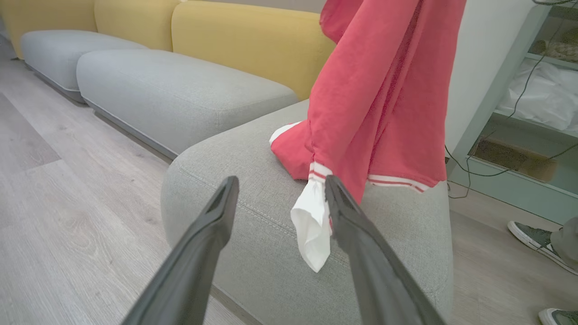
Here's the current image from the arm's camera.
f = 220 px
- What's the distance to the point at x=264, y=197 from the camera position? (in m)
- From the viewpoint of this photo, the point at x=264, y=197 is 0.371 m away.
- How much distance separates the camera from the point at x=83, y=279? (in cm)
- Along the camera's viewing axis, the point at x=83, y=279 is 52.3 cm out.
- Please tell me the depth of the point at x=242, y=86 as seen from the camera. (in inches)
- The distance from the camera to the point at x=242, y=86 is 36.5 in.
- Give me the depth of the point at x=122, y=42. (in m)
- The depth of the point at x=122, y=42 is 1.530 m.
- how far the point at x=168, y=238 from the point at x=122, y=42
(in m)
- The vector from the point at x=168, y=238 to the point at x=122, y=42 has a length of 1.685 m.
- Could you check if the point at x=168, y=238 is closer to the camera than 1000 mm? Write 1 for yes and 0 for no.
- 1
